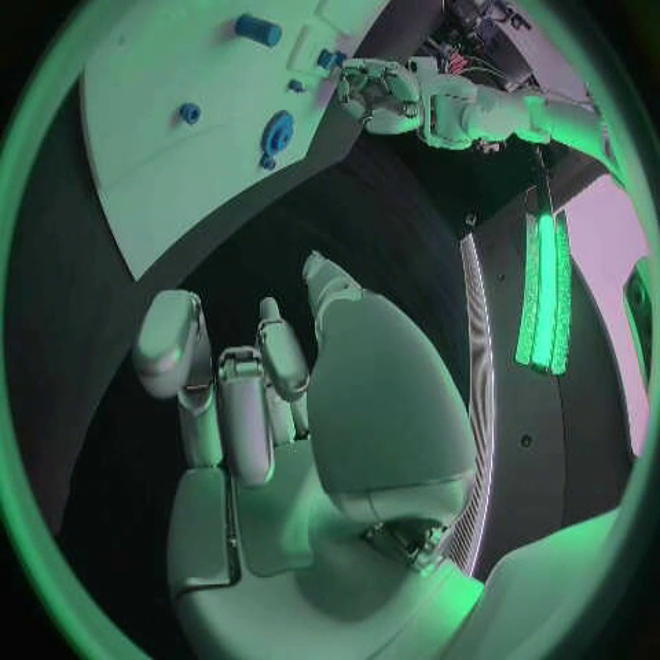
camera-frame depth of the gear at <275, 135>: 20.7 centimetres
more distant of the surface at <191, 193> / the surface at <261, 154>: The surface at <261, 154>
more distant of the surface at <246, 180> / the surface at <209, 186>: The surface at <246, 180>
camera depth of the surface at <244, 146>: 18.3 centimetres
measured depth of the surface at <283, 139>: 22.0 centimetres
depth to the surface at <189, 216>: 17.8 centimetres
